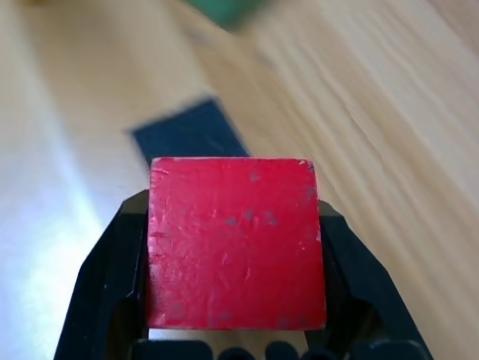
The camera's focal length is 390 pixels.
What's the camera depth reading for the red block? (in m) Roughly is fine. Reply in plain English.
Looks like 0.10 m.
From this photo, how wide is the red block? (in m) Roughly is fine. Reply in plain English.
That'd be about 0.04 m.
